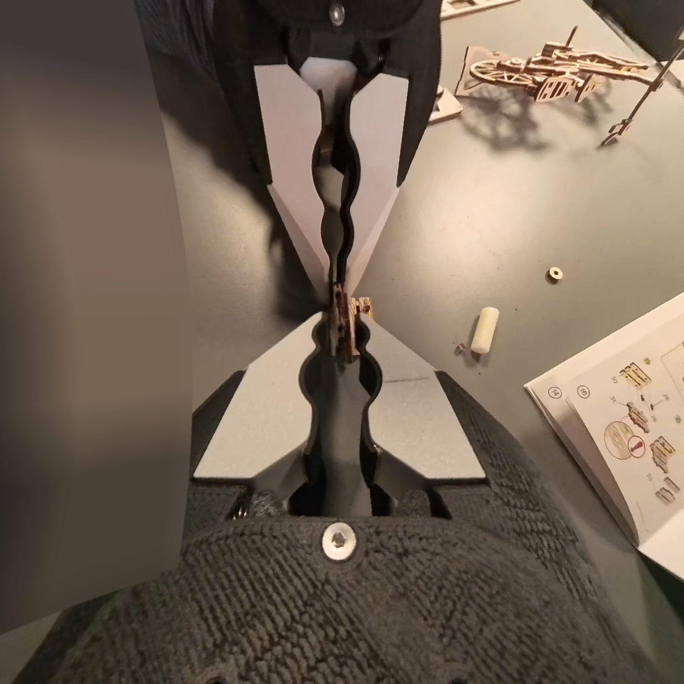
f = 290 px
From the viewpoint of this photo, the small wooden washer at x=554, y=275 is 189 millimetres away.
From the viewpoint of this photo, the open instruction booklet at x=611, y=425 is 140 millimetres away.
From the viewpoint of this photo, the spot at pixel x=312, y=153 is 126 millimetres away.
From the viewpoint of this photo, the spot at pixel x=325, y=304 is 162 millimetres away.
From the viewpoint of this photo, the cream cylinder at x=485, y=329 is 164 millimetres away.
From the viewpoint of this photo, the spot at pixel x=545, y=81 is 203 millimetres away.
